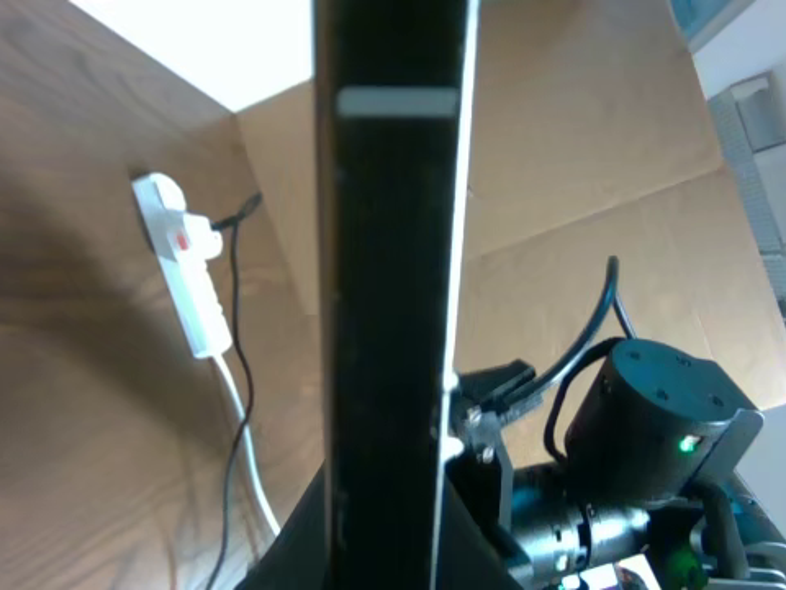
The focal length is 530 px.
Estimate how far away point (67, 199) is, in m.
0.465
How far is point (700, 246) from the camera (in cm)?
87.0
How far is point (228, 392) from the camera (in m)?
0.626
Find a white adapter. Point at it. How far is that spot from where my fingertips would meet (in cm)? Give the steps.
Where the fingertips would meet: pixel (375, 483), depth ≈ 9.5 cm
White adapter: pixel (185, 238), depth ≈ 55.8 cm
Forward = object depth - fingertip depth = 55.8 - 9.5 = 46.3 cm
Right of the fingertips ≈ -20.4 cm
Down from the fingertips ≈ -9.4 cm
Straight-line distance = √(forward² + right² + down²) = √(46.3² + (-20.4)² + (-9.4)²) = 51.5 cm
